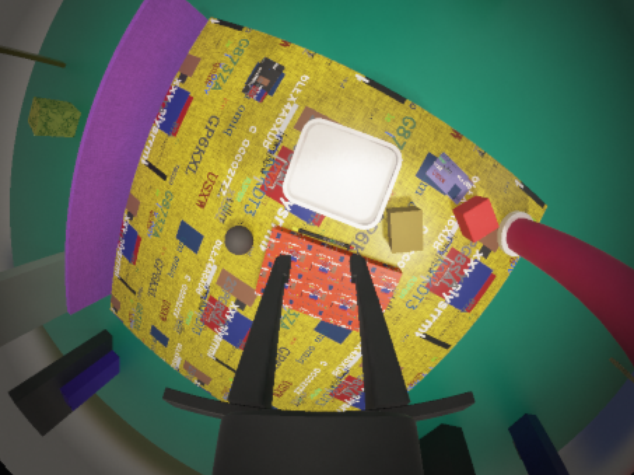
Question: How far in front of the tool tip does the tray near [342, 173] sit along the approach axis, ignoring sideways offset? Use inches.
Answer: 11.9 in

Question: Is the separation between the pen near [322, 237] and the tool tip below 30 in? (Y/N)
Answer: Y

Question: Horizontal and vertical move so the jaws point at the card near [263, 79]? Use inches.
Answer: left 4.5 in, up 2.9 in

